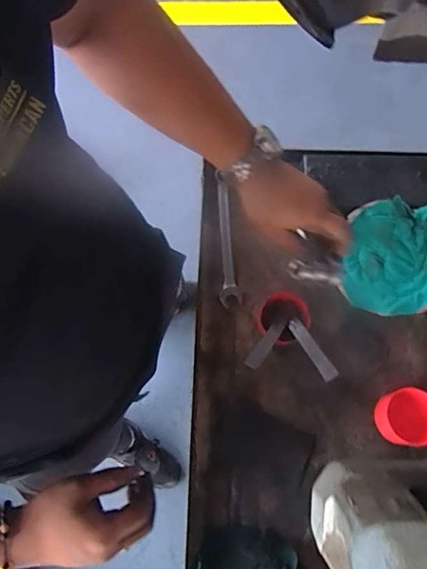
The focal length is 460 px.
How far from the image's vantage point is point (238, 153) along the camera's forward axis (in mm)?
472

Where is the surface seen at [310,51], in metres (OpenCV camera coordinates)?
(0.375, -0.902, 1.738)

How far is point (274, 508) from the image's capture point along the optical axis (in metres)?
0.566

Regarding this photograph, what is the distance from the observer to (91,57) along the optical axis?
43.8 centimetres

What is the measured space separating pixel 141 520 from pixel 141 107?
16.34 inches

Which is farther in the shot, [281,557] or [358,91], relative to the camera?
[358,91]

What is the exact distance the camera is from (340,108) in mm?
1770

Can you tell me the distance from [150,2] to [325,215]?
26.8 cm

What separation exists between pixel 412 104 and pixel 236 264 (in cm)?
141.1

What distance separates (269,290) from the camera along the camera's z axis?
64.0 cm

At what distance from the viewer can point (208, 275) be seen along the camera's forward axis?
63.8 centimetres

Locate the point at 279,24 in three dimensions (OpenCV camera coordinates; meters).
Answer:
(0.256, -1.003, 1.726)

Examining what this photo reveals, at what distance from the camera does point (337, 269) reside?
1.645 ft

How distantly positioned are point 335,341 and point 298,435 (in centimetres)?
13.4

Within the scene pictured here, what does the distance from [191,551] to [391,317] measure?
0.390 m

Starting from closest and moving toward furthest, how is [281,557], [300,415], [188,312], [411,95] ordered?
1. [281,557]
2. [300,415]
3. [188,312]
4. [411,95]

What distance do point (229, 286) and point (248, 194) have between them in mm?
175

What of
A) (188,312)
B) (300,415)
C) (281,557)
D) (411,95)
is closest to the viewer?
(281,557)

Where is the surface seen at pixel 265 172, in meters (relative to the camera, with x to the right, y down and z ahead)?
(0.055, -0.118, 0.478)

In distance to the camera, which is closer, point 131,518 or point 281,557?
point 131,518

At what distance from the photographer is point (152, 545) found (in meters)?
1.263

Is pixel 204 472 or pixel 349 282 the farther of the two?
pixel 349 282

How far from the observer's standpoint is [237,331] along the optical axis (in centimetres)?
62.5
